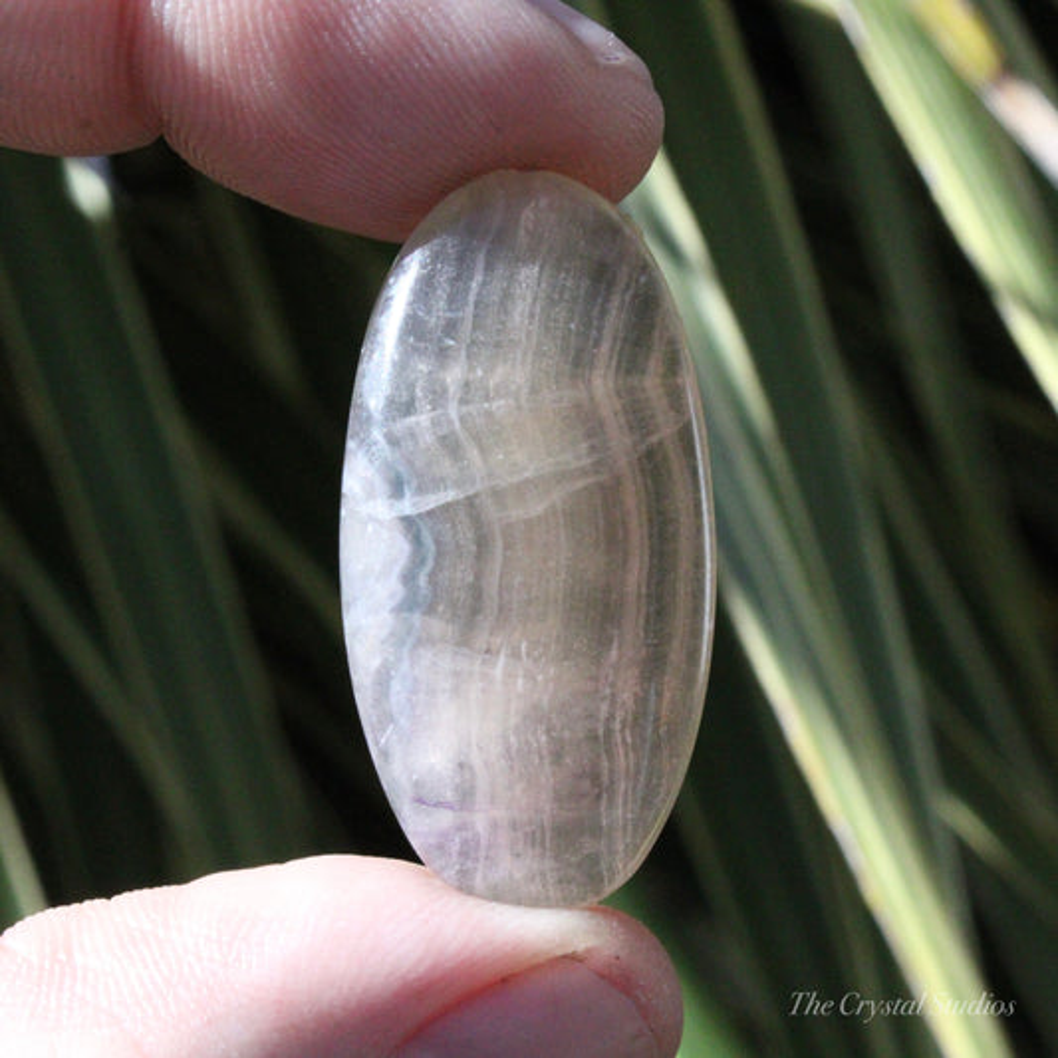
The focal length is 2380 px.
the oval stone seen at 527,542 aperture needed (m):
0.021
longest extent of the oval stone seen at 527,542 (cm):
4.2
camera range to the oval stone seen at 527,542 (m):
0.136
